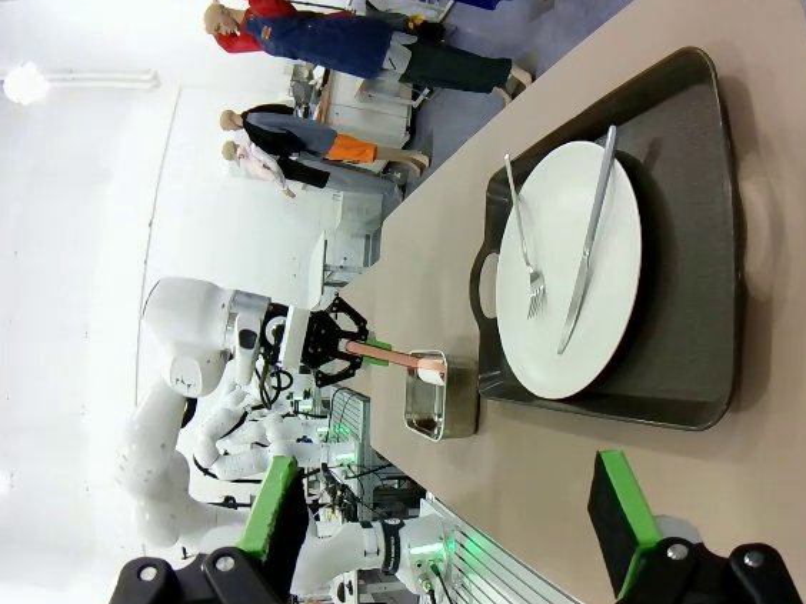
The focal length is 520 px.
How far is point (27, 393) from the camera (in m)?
4.090
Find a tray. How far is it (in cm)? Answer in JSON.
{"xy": [668, 377], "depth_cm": 38.7}
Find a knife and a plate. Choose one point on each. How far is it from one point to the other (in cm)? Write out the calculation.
Knife: at (582, 277), depth ≈ 47.5 cm
Plate: at (558, 192), depth ≈ 52.9 cm
Offset across the image ≈ 9.7 cm
Depth offset = 52.9 − 47.5 = 5.4 cm
Distance = √(offset across the image² + depth offset²) = √(9.7² + 5.4²) = 11.1 cm
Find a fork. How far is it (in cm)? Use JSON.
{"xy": [538, 284], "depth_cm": 55.7}
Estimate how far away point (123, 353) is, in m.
4.644
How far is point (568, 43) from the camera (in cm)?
207.7
